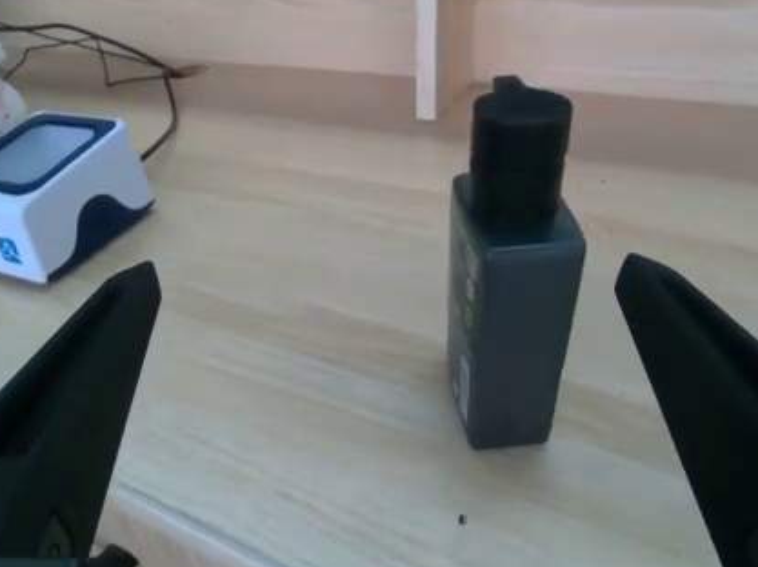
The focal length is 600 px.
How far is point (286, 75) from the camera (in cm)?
64.9
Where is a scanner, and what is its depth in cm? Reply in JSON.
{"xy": [42, 191], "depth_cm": 36.7}
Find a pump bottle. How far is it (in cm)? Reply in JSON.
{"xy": [513, 275], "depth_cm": 19.9}
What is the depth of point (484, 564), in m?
0.220
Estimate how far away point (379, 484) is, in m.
0.250
